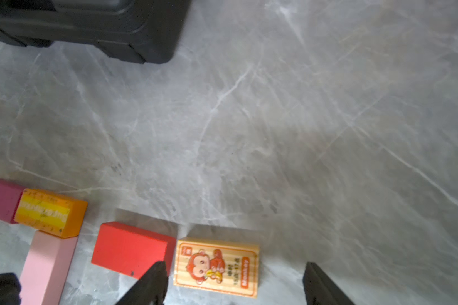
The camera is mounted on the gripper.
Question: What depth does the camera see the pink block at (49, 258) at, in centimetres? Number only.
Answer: 15.3

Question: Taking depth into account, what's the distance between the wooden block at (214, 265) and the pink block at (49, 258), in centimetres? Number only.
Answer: 14.0

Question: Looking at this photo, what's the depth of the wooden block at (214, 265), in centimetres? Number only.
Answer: 13.1

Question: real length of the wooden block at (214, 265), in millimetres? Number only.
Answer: 60

